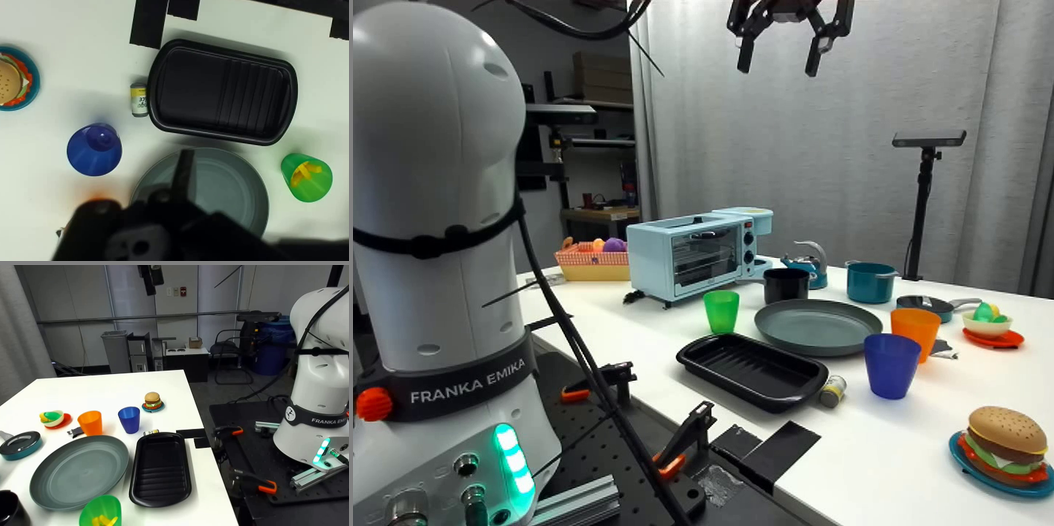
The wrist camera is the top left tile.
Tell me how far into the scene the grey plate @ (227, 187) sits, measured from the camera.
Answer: approximately 651mm
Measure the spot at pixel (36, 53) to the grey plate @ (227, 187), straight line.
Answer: approximately 395mm
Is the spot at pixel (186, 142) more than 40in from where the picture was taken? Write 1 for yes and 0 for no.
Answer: 0
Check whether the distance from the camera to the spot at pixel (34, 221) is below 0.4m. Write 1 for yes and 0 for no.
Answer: 0
